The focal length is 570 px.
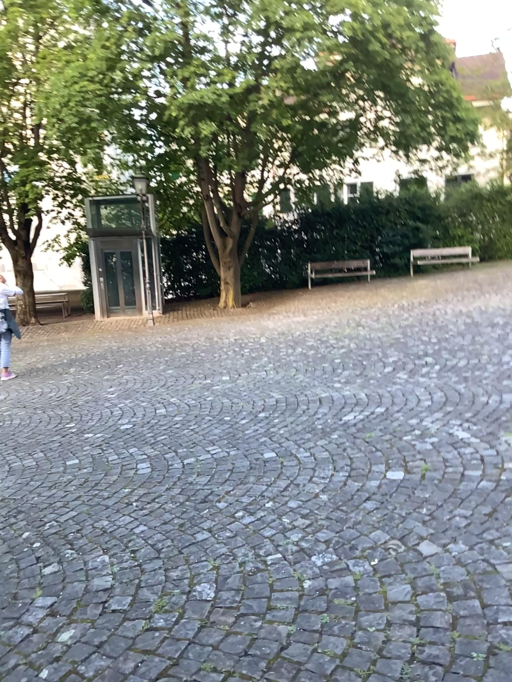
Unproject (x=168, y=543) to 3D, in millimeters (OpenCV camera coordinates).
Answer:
(-415, 1004, 2707)

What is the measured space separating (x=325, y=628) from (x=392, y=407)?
8.21ft

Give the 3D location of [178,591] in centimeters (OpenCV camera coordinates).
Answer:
(-31, 106, 232)

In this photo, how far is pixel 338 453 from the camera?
3.57m

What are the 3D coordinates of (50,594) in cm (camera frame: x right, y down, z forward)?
(-87, 111, 242)

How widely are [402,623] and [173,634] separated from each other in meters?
0.82

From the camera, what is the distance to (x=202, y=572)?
243 cm

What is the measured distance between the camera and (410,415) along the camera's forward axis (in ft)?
13.4

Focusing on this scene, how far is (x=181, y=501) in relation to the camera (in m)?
3.15

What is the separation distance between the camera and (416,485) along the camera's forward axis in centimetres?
299

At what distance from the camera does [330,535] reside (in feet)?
8.54

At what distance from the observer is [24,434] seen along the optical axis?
4742 mm

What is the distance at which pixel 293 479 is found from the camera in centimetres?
326

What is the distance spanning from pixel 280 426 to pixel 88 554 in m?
1.83

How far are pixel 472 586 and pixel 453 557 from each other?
19 centimetres

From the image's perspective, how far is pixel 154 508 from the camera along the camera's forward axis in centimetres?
309

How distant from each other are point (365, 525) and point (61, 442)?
2.71 meters
